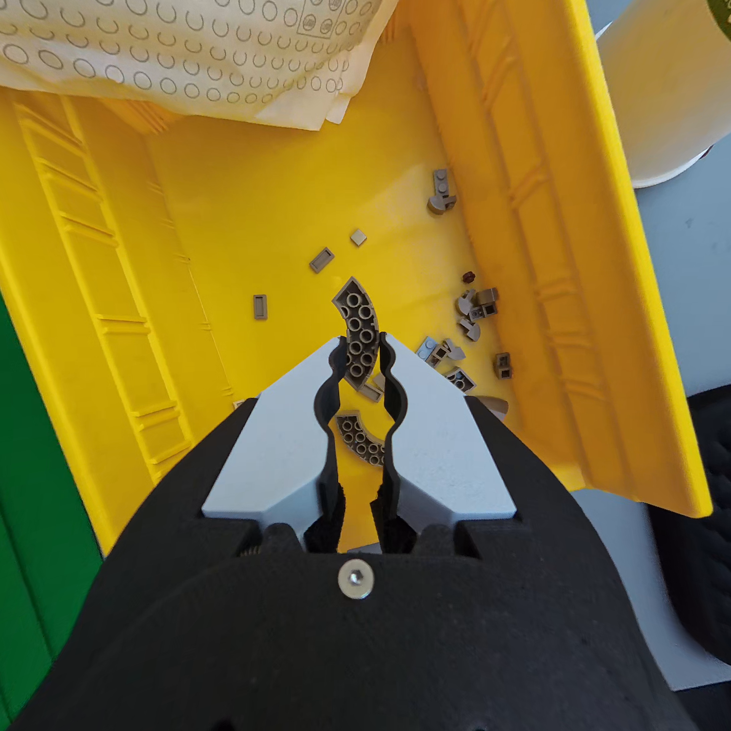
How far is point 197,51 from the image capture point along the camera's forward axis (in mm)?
120

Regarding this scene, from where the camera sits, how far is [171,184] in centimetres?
20.3

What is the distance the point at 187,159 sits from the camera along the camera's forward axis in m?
0.201

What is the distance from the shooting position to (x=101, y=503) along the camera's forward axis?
11.8 cm

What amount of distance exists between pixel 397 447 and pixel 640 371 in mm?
96

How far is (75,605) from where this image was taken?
0.212 metres

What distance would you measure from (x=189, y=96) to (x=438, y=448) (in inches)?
6.92

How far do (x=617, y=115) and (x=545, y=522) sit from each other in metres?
0.196

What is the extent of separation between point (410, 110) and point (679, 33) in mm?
122

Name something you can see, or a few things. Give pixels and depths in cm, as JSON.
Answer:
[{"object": "yellow bin", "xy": [245, 205], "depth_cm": 20.1}, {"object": "curved grey brick", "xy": [357, 324], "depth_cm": 15.0}]

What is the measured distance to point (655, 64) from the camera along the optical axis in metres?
0.126

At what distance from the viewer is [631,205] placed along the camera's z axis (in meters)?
0.097

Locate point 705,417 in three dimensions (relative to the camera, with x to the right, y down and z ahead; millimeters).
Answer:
(204, 31, 184)

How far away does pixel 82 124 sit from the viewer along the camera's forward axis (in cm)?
15.7

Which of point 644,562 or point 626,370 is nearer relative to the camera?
point 626,370

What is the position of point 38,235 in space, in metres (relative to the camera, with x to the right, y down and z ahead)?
(-0.132, -0.052, 0.123)

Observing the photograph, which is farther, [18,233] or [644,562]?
[644,562]

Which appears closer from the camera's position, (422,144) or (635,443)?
(635,443)
